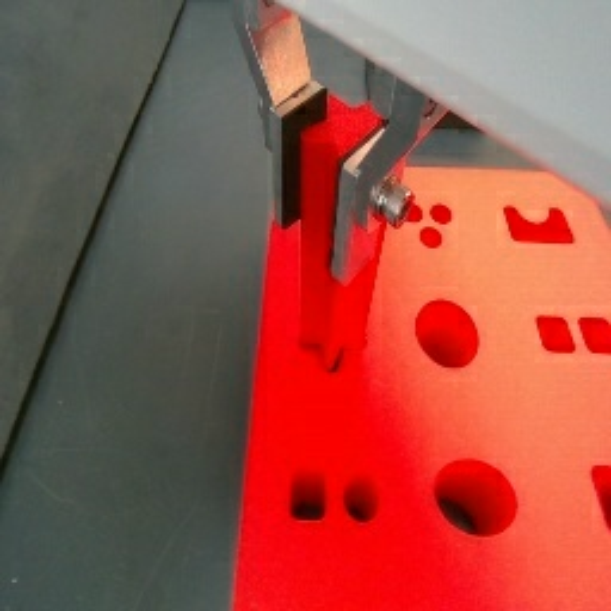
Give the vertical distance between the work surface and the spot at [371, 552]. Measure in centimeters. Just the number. 4.9
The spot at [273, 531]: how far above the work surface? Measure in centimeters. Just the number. 4.9
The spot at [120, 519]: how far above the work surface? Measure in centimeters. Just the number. 0.0
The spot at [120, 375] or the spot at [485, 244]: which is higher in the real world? spot at [485, 244]
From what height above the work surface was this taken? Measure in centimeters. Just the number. 22.9
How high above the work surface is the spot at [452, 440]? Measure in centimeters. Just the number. 4.9
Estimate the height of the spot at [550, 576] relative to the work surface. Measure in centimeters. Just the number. 4.9
